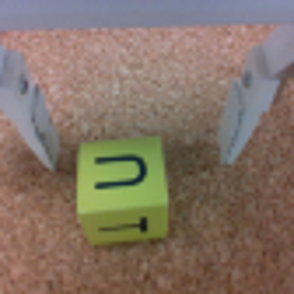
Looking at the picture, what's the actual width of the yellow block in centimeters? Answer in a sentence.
I'd say 3.4 cm.

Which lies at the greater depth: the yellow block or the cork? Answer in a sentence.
I'd go with the cork.

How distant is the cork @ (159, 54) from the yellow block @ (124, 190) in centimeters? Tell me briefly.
Close to 12.6 cm.

